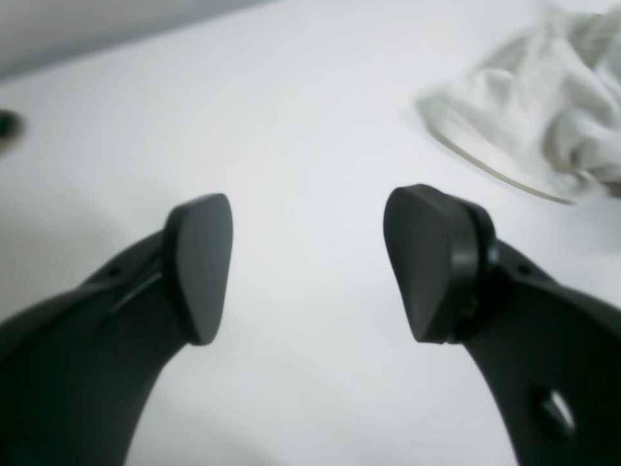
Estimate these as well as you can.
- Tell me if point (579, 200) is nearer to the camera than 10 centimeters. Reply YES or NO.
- NO.
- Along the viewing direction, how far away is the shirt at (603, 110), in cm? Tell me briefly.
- Approximately 26.6 centimeters.
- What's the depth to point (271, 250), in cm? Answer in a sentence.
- Its depth is about 29.2 centimeters.
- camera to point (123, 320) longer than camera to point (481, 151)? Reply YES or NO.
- NO.
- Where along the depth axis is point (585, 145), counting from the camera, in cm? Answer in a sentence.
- Point (585, 145) sits about 27.2 centimeters away.
